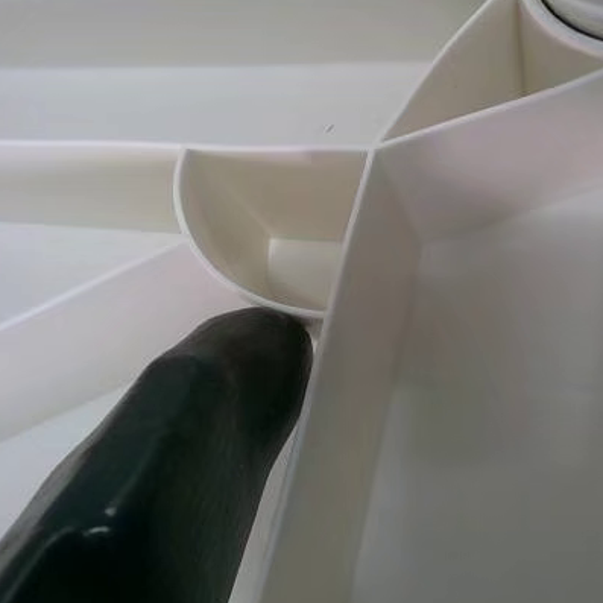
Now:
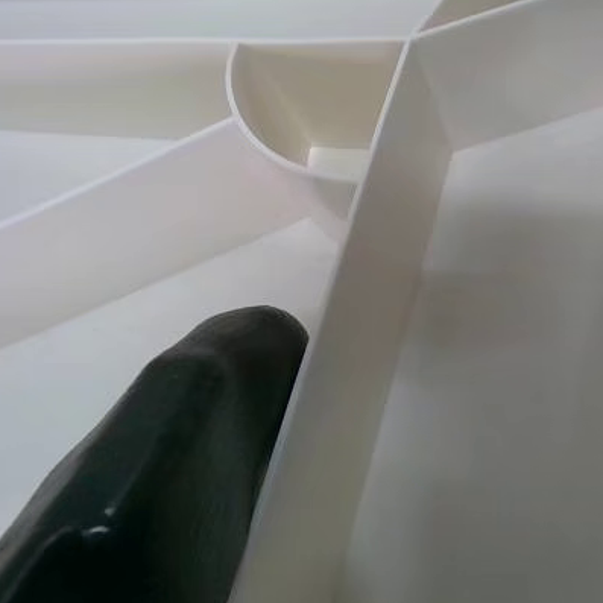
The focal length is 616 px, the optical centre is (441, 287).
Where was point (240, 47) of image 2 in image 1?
[189, 154]
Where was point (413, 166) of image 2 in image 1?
[384, 273]
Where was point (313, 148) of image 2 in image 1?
[273, 239]
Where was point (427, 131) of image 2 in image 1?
[397, 232]
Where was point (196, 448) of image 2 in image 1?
on the gripper
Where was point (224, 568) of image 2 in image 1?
on the gripper
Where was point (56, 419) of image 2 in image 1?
hidden
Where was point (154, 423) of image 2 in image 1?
on the gripper
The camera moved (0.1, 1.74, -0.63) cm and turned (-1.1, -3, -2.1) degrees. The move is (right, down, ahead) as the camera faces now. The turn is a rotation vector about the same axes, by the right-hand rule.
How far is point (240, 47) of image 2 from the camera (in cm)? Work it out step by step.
Match in image 1: (189, 154)
Lens distortion: small
Without the rotation = (189, 154) rotated by (1.1, 3, 2.1) degrees = (230, 136)
Shift in y = 136 - 47 = 89 px
Pixels from centre = 136 - 287 = -151 px
Depth = (focal length * move down - pixels from centre * move ahead) / shift = (616 * 1.74 - (-151) * (-0.63)) / 89 = (1071.84 - 95.13) / 89 = 976.71 / 89 = 11.0 cm
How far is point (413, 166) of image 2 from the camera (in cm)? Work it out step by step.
Match in image 1: (384, 273)
Lens distortion: small
Without the rotation = (384, 273) rotated by (1.1, 3, 2.1) degrees = (417, 260)
Shift in y = 260 - 166 = 94 px
Pixels from centre = 260 - 287 = -27 px
Depth = (focal length * move down - pixels from centre * move ahead) / shift = (616 * 1.74 - (-27) * (-0.63)) / 94 = (1071.84 - 17.01) / 94 = 1054.83 / 94 = 11.2 cm
